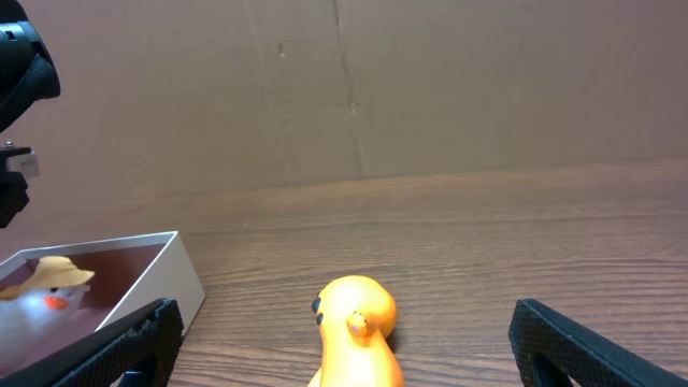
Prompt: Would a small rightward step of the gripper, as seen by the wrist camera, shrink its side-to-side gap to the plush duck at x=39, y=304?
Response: no

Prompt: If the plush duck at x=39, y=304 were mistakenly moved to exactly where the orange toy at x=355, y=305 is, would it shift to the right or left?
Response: right

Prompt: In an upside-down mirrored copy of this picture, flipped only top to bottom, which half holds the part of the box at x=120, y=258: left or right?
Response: left

